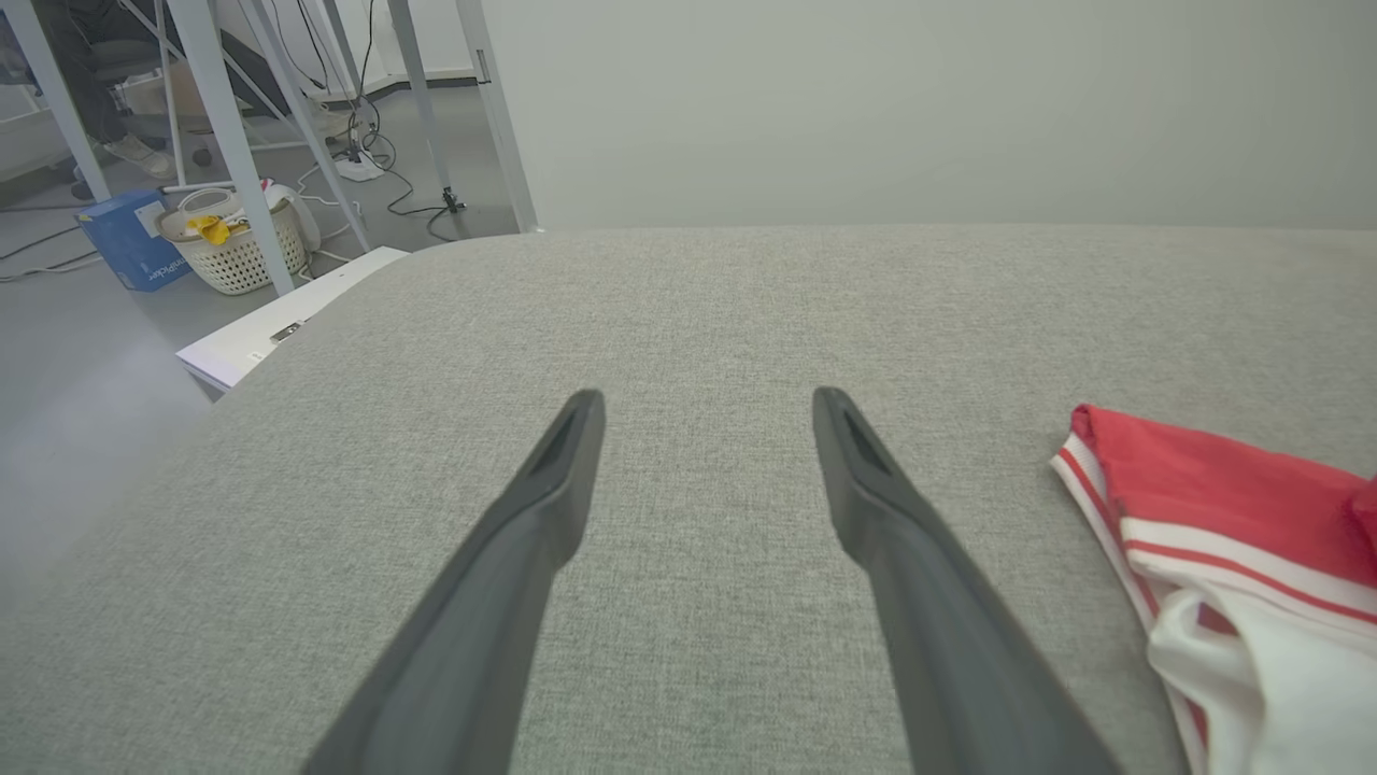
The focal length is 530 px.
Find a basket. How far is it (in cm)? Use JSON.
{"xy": [227, 265], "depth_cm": 98.4}
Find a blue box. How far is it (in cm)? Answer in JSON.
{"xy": [116, 222], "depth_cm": 100.0}
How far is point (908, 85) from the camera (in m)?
0.493
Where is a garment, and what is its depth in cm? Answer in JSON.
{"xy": [1226, 520], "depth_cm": 14.8}
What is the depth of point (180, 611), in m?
0.174
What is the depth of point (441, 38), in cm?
218.5
